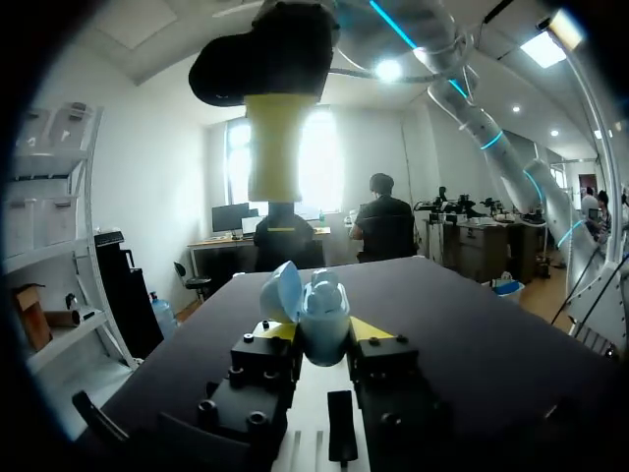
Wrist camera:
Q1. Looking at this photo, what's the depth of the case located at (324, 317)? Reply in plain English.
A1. Estimated at 0.08 m.

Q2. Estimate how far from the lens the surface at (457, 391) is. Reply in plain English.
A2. Its depth is about 0.14 m.

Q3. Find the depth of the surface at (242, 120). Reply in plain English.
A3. Close to 2.67 m.

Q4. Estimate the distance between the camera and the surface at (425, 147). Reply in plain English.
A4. Around 2.52 m.

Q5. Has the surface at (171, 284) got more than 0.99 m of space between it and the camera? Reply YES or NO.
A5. YES

